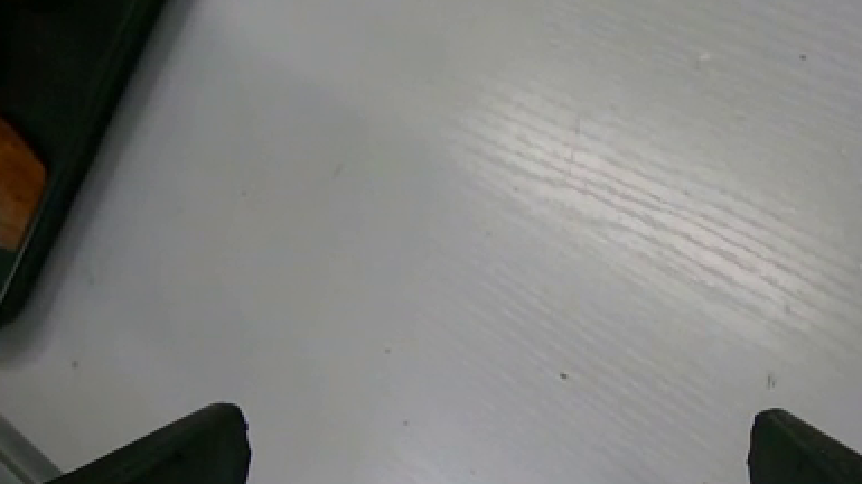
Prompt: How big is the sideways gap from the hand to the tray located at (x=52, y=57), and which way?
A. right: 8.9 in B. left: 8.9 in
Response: B

